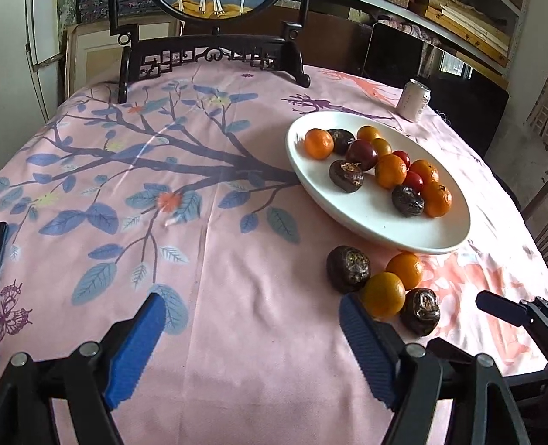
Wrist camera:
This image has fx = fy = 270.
Estimate the distance that separates the drink can seen at (414, 100) and the round desk seen at (251, 340).
A. 57.7 centimeters
B. 31.5 centimeters
Answer: A
Depth of the drink can seen at (414, 100) minus depth of the dark fruit seen at (347, 269)?
A. 28.7 centimeters
B. 56.8 centimeters
Answer: A
Is the mandarin seen at (405, 270) more remote from the camera than the round desk seen at (251, 340)?
A. No
B. Yes
Answer: B
How far is the dark fruit seen at (347, 269) located from the mandarin seen at (405, 270)?
A. 5.5 centimeters
B. 2.7 centimeters
Answer: A
Let me know the depth of the yellower orange seen at (382, 295).
A. 9.2 centimeters
B. 18.8 centimeters
Answer: B
Which is nearer in depth, the spot at (111, 127) or the spot at (470, 139)?
A. the spot at (111, 127)
B. the spot at (470, 139)
Answer: A
What's the range from the camera to the spot at (246, 207)?
A. 2.8 centimeters
B. 12.2 centimeters
C. 5.8 centimeters
D. 25.7 centimeters
Answer: D
